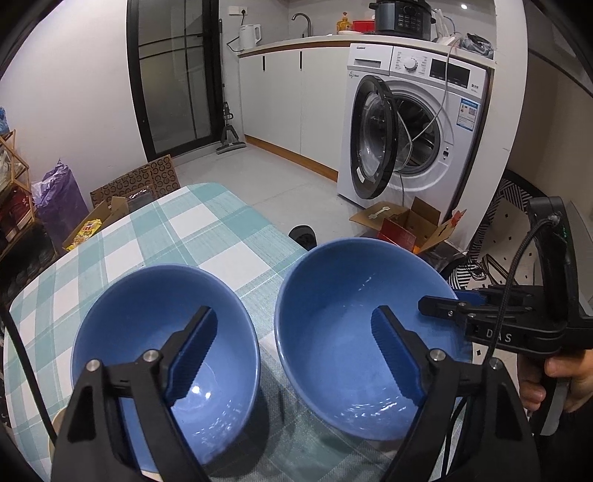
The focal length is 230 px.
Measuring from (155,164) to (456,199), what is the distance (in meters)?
1.443

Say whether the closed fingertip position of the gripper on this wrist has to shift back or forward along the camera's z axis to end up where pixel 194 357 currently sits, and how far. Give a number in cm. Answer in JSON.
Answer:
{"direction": "back", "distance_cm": 5.0}

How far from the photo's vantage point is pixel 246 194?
128.4 centimetres

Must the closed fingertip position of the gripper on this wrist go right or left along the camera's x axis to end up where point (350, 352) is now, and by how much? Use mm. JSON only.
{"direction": "right", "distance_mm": 53}

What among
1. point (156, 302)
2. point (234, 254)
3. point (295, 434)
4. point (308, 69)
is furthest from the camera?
point (308, 69)

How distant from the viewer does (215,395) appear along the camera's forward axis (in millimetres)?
169

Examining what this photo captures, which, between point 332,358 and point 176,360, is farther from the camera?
point 332,358

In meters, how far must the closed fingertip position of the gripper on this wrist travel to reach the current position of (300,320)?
0.062

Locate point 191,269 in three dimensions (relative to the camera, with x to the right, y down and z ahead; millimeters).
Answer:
(-85, 19, 174)

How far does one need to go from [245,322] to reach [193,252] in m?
0.219

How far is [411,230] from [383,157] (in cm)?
49.7

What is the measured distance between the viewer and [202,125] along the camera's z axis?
163.2cm

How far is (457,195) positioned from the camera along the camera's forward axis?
29.82 inches

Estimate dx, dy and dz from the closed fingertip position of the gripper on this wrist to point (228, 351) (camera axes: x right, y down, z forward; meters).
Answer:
(-0.058, 0.058, 0.050)

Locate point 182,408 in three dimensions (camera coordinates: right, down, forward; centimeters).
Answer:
(-10.7, 15.6, 15.6)

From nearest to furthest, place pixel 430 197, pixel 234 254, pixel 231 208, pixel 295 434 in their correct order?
pixel 295 434 → pixel 234 254 → pixel 231 208 → pixel 430 197

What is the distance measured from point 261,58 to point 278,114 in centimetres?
49.4

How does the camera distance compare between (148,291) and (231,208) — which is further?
(231,208)

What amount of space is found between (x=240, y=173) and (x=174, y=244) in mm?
1275

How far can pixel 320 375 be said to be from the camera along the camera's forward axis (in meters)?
0.172

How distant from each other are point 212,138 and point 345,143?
4.247ft

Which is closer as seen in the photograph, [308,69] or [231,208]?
[231,208]

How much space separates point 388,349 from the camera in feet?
0.292

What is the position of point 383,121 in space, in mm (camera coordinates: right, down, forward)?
(363, -508, 782)

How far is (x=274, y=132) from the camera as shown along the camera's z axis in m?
1.569

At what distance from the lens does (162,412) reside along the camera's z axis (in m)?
0.042

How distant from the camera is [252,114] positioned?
1.650 metres
